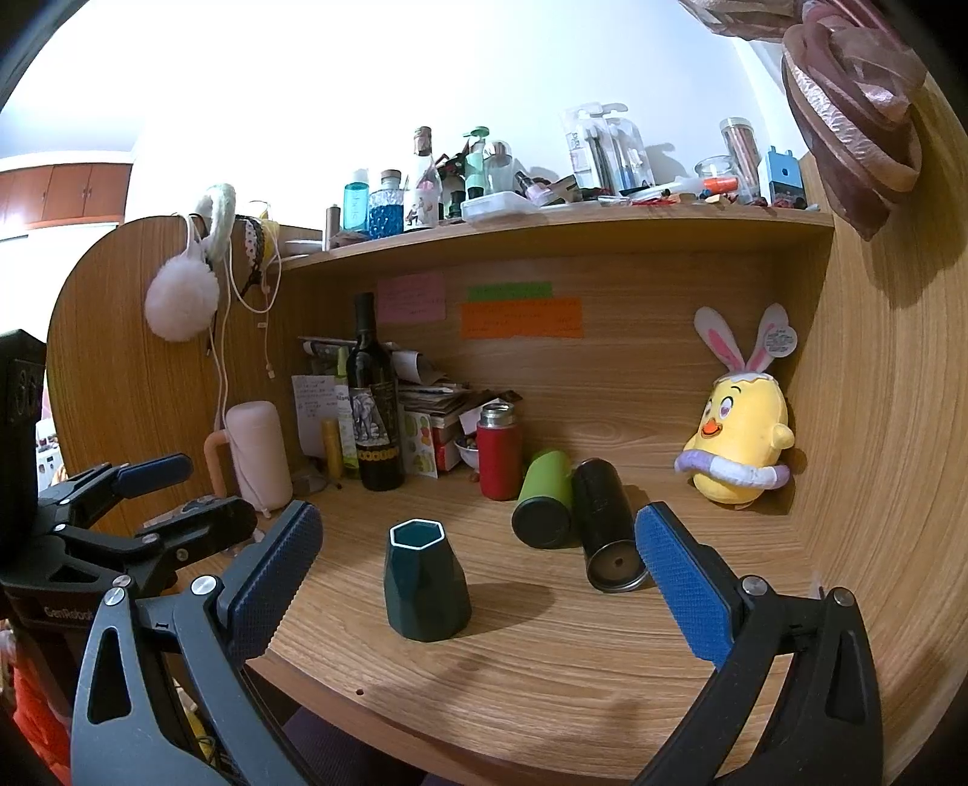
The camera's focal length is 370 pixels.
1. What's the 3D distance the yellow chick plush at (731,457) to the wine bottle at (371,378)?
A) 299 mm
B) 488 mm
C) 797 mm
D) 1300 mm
B)
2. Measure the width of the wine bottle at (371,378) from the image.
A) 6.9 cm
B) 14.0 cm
A)
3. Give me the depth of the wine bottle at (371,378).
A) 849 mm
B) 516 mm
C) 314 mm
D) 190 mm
B)
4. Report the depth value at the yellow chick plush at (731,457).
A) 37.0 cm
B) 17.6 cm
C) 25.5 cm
A)
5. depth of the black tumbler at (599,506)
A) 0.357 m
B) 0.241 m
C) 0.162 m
A)
